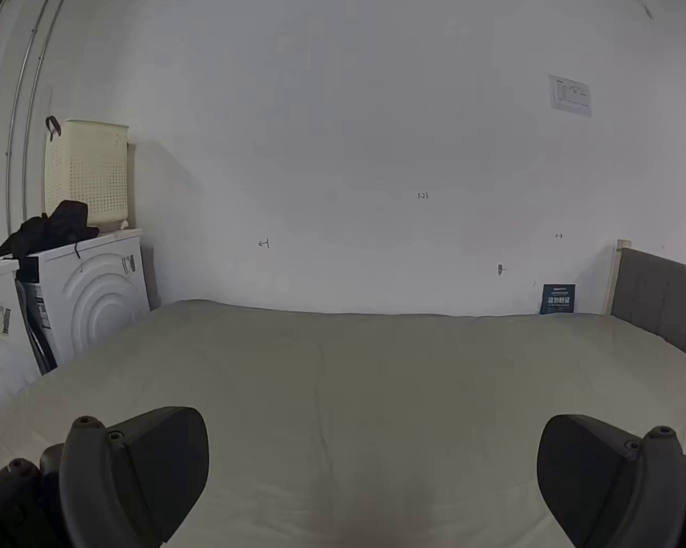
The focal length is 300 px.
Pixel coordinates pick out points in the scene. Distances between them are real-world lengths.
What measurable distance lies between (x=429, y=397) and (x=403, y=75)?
3.662 feet

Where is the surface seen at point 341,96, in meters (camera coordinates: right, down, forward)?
(-0.022, -0.689, 1.040)

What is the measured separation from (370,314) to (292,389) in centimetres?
62.0

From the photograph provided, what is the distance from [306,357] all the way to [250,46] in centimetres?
126.5

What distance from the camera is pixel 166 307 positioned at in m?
1.17

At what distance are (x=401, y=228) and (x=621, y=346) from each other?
92.1cm

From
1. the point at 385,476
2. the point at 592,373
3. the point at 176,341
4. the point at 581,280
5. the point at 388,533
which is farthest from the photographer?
the point at 581,280

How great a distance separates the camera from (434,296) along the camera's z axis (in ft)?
3.85

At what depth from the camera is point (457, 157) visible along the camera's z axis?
1.04 m

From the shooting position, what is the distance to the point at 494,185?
104.3cm

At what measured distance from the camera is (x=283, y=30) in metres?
0.99

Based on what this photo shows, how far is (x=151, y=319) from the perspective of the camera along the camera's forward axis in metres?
1.03

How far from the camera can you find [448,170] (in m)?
1.06

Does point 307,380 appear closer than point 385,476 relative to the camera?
No

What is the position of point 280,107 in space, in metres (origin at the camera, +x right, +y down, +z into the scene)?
(-0.266, -0.666, 1.082)

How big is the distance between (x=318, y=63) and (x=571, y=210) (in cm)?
121.6

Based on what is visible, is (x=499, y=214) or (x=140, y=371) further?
(x=499, y=214)

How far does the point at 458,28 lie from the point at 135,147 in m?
1.58

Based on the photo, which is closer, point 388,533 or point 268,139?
point 388,533

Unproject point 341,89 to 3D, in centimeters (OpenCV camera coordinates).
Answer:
(-2.1, -71.8, 103.3)

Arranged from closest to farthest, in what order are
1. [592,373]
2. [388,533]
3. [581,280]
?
1. [388,533]
2. [592,373]
3. [581,280]

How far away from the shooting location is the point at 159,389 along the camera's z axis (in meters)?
0.62

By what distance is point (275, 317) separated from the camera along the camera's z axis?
3.636ft
